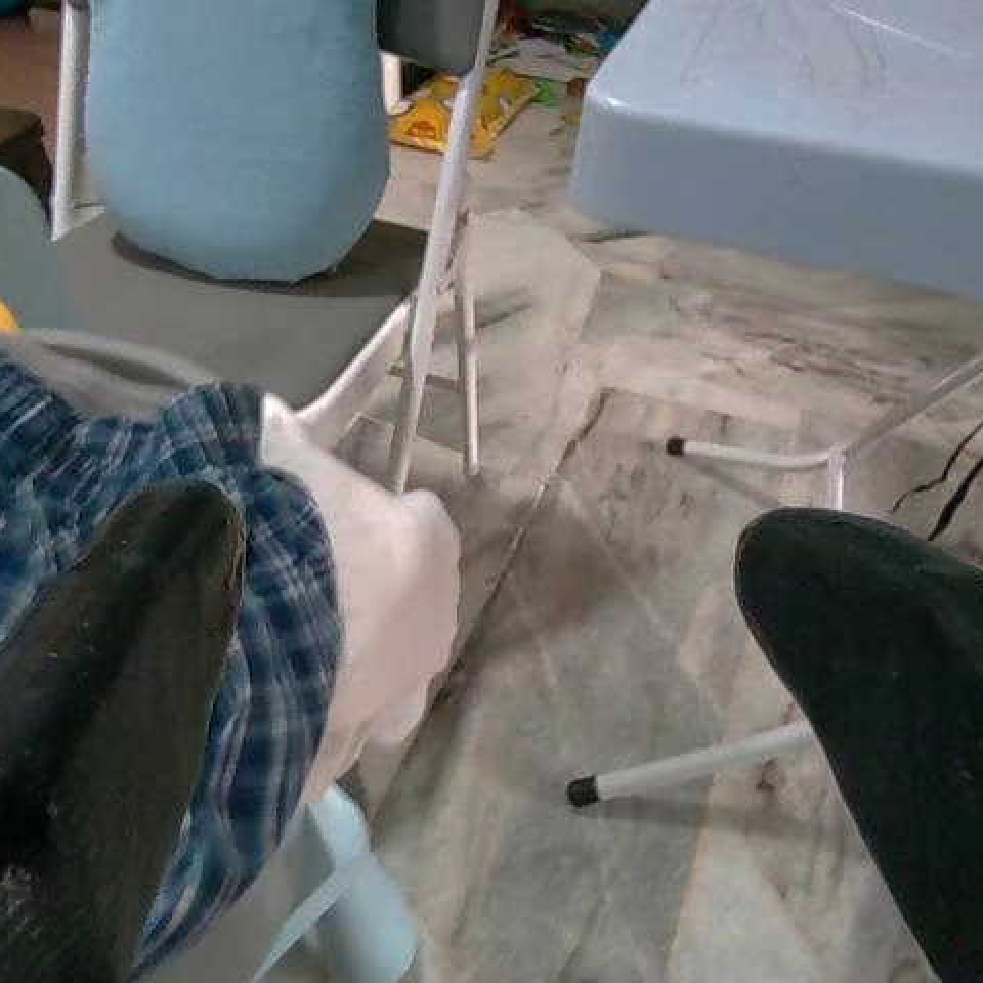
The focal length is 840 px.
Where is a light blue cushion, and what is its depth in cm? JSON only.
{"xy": [234, 111], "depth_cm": 73.4}
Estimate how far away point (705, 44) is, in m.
0.336
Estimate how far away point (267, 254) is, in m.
0.780
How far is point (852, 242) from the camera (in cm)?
29.9
